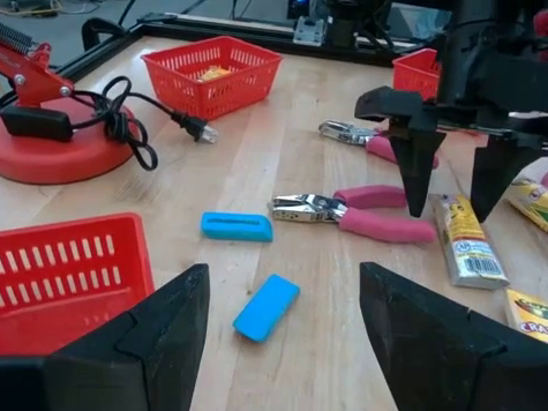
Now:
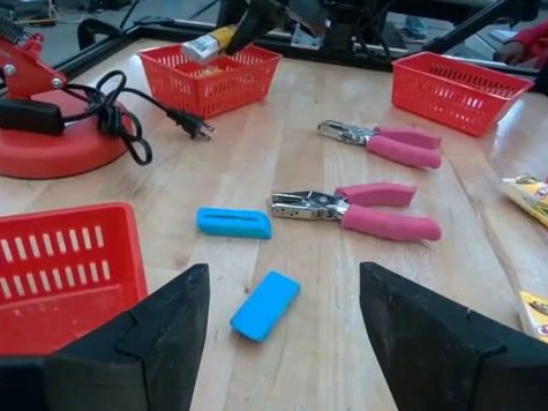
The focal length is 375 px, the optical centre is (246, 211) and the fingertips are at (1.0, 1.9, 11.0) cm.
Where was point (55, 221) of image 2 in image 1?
[69, 231]
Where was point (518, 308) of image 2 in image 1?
[504, 306]
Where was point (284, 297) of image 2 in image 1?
[284, 299]
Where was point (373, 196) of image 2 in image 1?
[370, 199]
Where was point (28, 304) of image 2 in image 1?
[44, 307]
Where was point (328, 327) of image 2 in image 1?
[326, 328]
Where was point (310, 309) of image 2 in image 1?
[309, 311]
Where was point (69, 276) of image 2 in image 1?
[83, 281]
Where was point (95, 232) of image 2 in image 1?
[106, 241]
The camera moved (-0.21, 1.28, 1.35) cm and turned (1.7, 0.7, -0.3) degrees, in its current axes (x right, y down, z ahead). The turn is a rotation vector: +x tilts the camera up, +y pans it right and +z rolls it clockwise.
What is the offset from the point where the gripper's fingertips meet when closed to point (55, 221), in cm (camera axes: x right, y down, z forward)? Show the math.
Match in image 1: (69, 231)
Lens distortion: small
With the camera's turn undone = (69, 231) rotated by (-1.7, -0.7, 0.3) degrees = (63, 241)
Parallax in y = 241 − 221 = 20 px
Pixels from centre = 241 − 211 = 30 px
Depth = (focal length × move down − pixels from centre × move ahead) ÷ parallax = (375 × 1.28 − 30 × 1.35) ÷ 20 = (480 − 40.5) ÷ 20 = 439.5 ÷ 20 = 22.0 cm
Right of the camera = (x − centre x) × depth ÷ focal length = (55 − 246) × 22.0 ÷ 375 = -11.2 cm
Down from the camera = (y − centre y) × depth ÷ focal length = (221 − 211) × 22.0 ÷ 375 = 0.6 cm
From the fingertips = (right, down, depth) − fingertips = (-11.2, 0.6, 22.0) − (1.0, 1.9, 11.0) = (-12.2, -1.3, 11.0) cm
If I closed now, would that point be between the fingertips? no
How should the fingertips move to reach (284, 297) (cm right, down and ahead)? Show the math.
Match in image 1: (284, 299)
Lens distortion: small
With the camera's turn undone = (284, 299) rotated by (-1.7, -0.7, 0.3) degrees = (279, 311)
Parallax in y = 311 − 297 = 14 px
Pixels from centre = 311 − 211 = 100 px
Depth = (focal length × move down − pixels from centre × move ahead) ÷ parallax = (375 × 1.28 − 100 × 1.35) ÷ 14 = (480 − 135) ÷ 14 = 345 ÷ 14 = 24.6 cm
Right of the camera = (x − centre x) × depth ÷ focal length = (284 − 246) × 24.6 ÷ 375 = 2.5 cm
Down from the camera = (y − centre y) × depth ÷ focal length = (297 − 211) × 24.6 ÷ 375 = 5.6 cm
From the fingertips = (right, down, depth) − fingertips = (2.5, 5.6, 24.6) − (1.0, 1.9, 11.0) = (1.5, 3.7, 13.6) cm
If I closed now, would that point be between the fingertips? no
